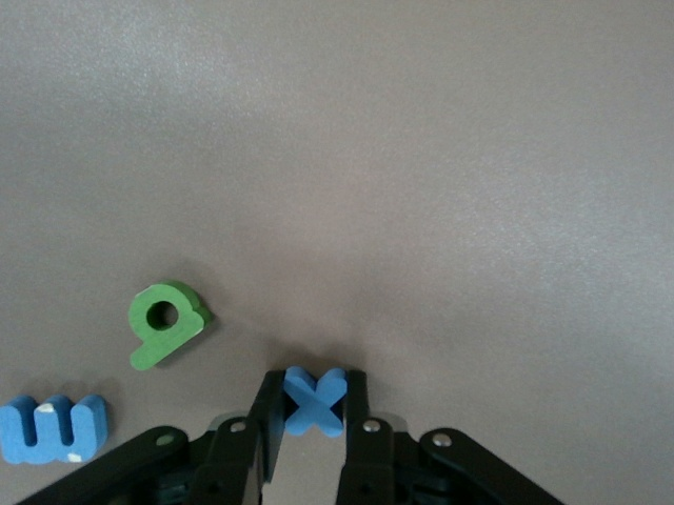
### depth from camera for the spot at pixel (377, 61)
0.137 metres

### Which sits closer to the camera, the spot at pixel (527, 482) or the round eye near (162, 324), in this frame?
The spot at pixel (527, 482)

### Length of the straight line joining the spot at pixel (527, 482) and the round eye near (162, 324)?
0.127 metres

